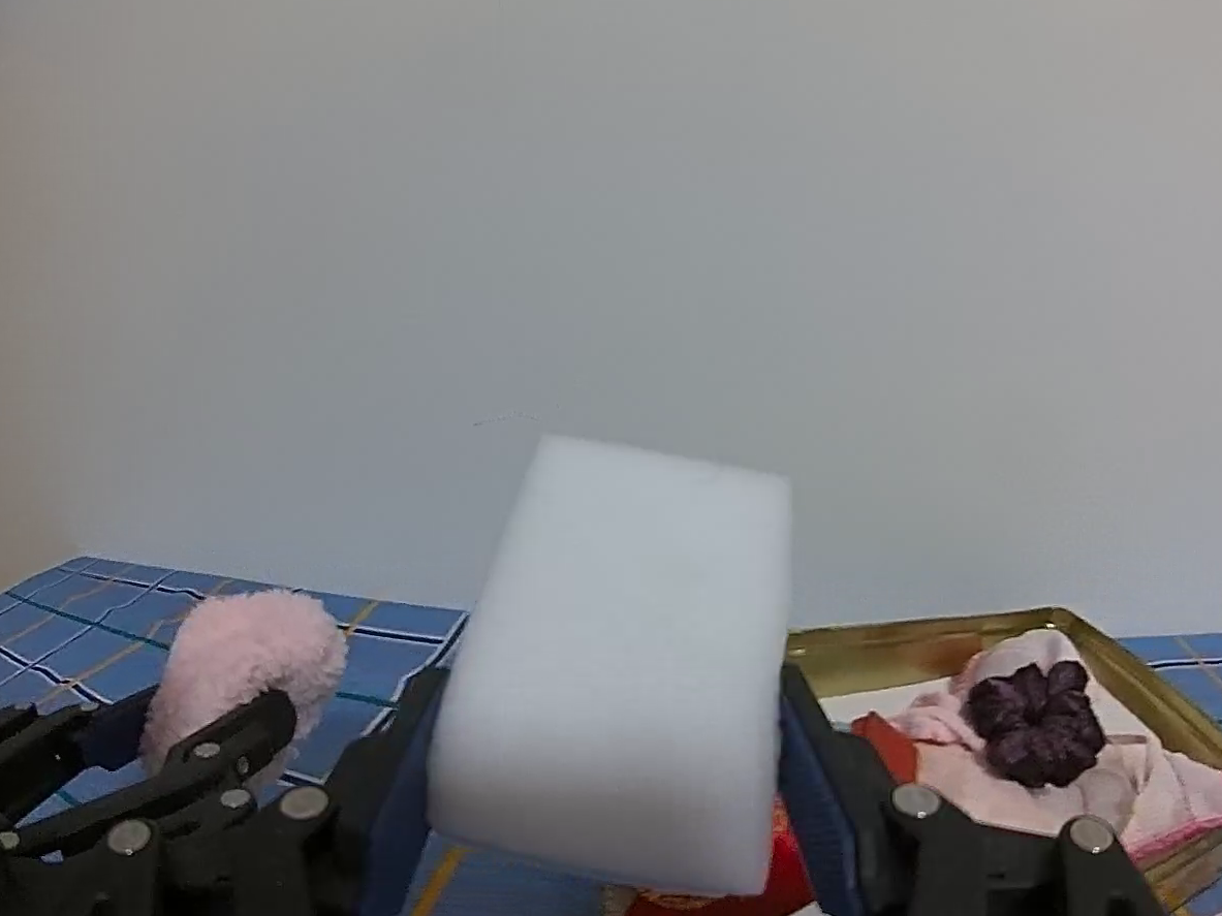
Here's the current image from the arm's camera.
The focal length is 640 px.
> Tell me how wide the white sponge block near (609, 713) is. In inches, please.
2.2 inches
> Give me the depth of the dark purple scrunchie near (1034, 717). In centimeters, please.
19.0 centimeters
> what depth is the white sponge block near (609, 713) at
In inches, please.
3.9 inches
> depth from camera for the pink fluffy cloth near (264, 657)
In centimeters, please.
18.7 centimeters
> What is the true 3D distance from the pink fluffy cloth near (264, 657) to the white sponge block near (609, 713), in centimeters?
14.7 centimeters
